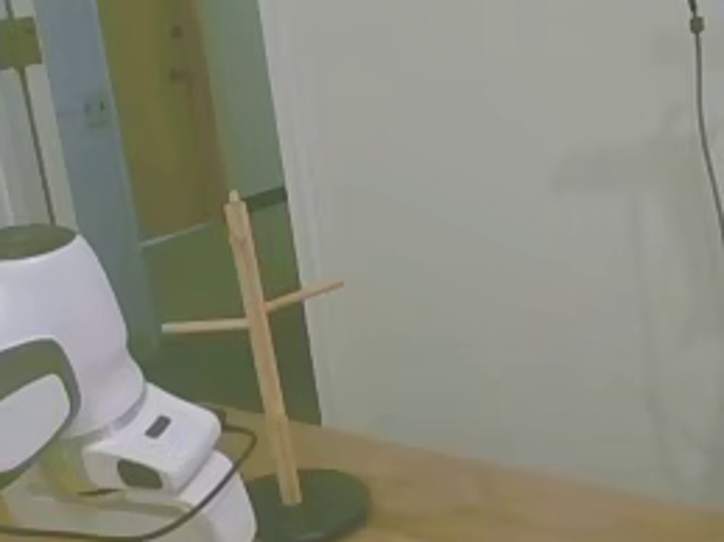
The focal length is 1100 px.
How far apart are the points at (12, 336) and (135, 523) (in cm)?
19.2
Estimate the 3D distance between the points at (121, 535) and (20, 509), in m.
0.090
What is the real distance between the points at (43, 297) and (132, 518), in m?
0.195
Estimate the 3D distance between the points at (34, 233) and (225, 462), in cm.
20.1
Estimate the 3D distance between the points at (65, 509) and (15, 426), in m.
0.181
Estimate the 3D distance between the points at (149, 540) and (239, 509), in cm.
7.6
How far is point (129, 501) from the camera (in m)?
0.771
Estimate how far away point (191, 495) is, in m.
0.727
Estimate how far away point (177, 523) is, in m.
0.759
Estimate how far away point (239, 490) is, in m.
0.760
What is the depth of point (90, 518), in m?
0.796
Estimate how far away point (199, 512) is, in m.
0.733
